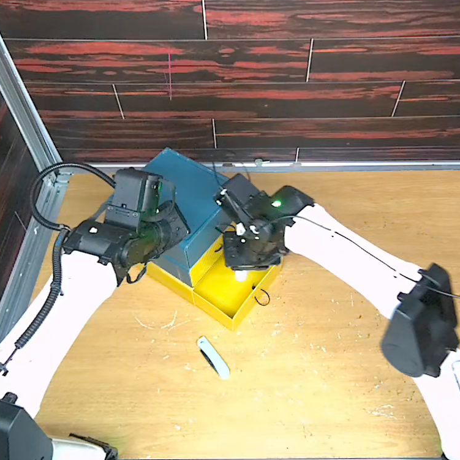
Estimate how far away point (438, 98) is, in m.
1.09
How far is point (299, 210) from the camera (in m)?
0.63
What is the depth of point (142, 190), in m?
0.61
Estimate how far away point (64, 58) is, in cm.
99.5
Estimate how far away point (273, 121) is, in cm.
114.7
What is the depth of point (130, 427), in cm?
82.6
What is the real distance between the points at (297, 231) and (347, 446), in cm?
44.7
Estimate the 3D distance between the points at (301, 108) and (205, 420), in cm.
72.7
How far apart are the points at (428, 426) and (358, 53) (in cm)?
75.9
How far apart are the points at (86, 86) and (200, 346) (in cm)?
65.4
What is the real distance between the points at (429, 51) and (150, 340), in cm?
85.4
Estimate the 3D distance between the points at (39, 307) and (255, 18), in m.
0.71
